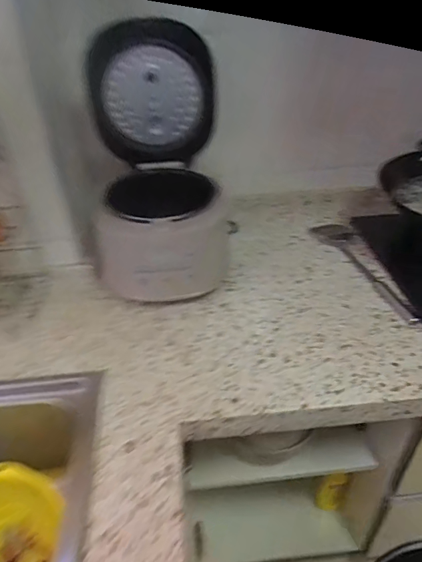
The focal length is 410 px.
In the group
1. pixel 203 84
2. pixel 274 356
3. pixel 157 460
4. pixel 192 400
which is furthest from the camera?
pixel 203 84

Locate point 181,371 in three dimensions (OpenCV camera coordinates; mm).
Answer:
(-45, 139, 635)

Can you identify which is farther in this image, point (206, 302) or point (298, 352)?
point (206, 302)

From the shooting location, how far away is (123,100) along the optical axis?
29.92 inches

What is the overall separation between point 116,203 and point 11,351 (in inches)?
15.16

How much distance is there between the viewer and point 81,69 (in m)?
0.713

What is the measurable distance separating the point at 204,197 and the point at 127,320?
0.283 metres

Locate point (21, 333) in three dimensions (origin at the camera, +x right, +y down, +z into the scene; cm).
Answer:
(-32.4, 8.9, 70.6)

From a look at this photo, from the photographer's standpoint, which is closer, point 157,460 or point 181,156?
point 157,460

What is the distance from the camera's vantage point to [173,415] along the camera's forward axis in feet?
1.856

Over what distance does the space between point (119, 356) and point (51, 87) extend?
1.704 ft

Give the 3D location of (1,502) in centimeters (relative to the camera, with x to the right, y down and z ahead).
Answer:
(-31.3, 33.2, 61.9)

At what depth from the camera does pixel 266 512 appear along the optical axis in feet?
3.435

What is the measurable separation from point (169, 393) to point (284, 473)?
0.378 meters

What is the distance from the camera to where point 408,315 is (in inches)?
27.63

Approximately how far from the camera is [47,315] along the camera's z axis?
29.13 inches

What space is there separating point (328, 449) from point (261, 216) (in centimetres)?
53.5

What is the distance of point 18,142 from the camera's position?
0.652 m

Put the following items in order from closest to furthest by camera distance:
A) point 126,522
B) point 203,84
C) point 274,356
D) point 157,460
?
point 126,522, point 157,460, point 274,356, point 203,84

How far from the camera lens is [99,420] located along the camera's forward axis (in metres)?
0.565

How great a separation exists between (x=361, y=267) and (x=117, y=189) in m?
0.530

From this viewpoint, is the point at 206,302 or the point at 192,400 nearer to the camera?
the point at 192,400

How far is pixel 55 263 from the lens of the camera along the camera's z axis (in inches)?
29.97
